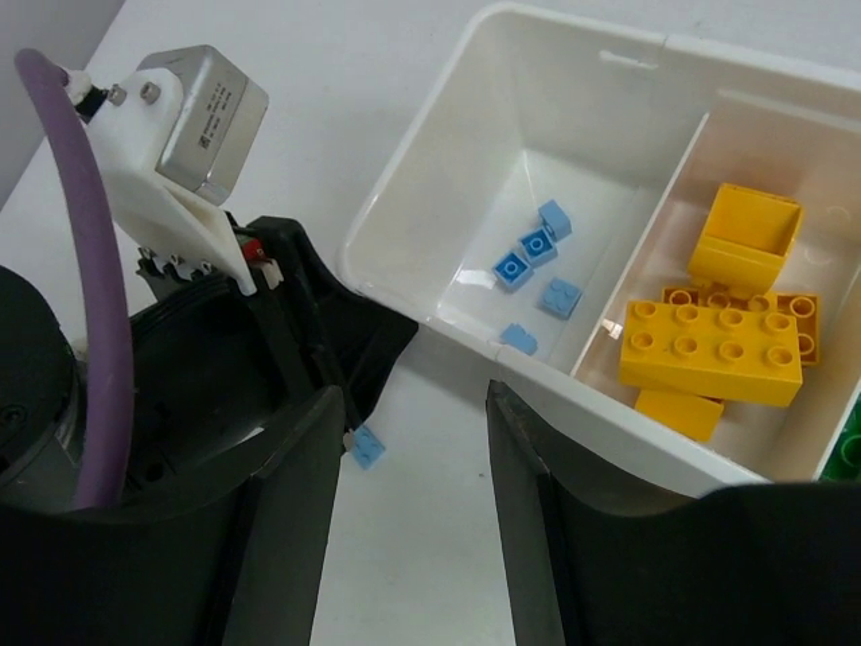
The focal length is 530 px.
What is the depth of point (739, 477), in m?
0.16
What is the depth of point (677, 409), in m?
0.22
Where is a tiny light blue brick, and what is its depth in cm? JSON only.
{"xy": [560, 299], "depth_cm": 27.1}
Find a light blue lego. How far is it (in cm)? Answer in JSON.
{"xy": [557, 222], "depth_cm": 27.4}
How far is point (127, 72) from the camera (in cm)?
43.1
